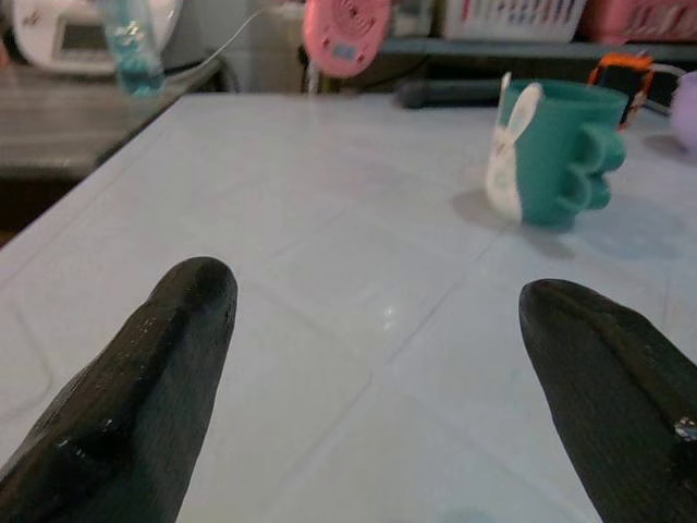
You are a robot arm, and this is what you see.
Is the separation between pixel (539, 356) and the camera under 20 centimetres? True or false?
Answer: True
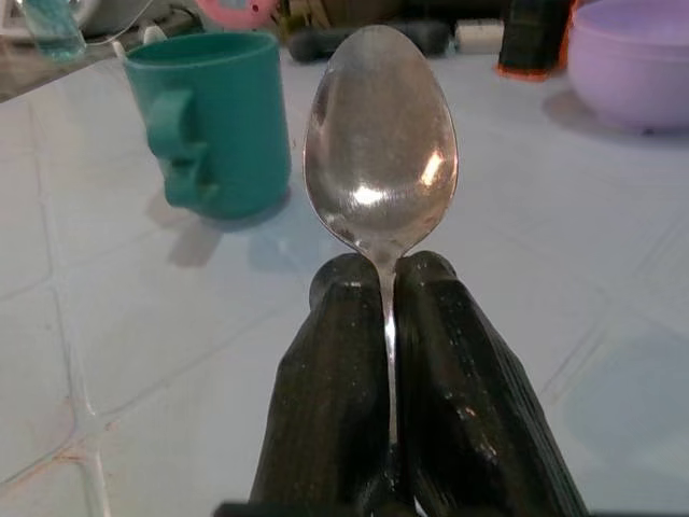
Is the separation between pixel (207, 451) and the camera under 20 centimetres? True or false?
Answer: True
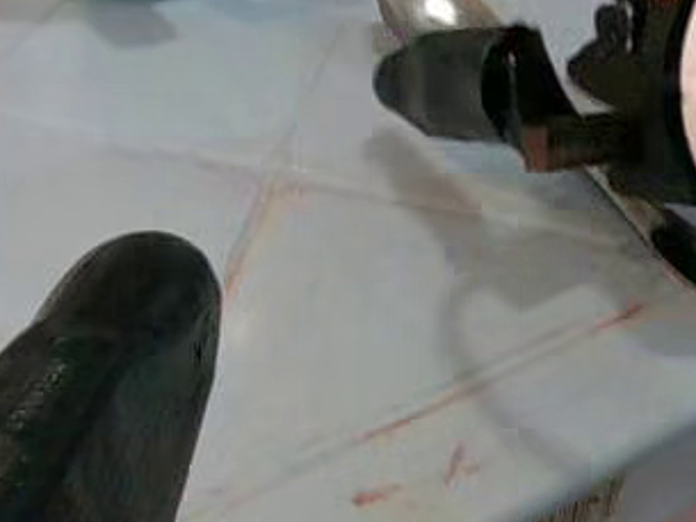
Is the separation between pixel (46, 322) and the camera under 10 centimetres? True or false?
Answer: True
